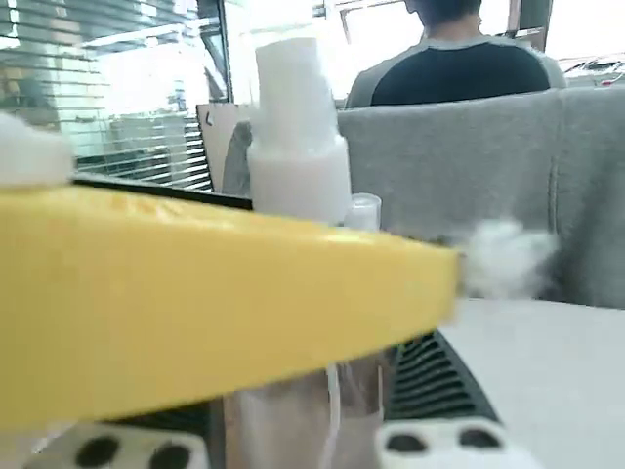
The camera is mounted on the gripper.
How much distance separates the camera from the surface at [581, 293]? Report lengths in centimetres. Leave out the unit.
50.1

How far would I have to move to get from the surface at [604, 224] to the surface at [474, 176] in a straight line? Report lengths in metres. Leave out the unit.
0.144

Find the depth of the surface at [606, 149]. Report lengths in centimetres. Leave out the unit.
45.3

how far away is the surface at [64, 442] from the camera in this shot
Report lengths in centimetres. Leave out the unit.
7.0

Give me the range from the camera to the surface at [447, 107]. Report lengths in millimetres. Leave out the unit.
479

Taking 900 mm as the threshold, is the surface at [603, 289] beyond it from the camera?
No

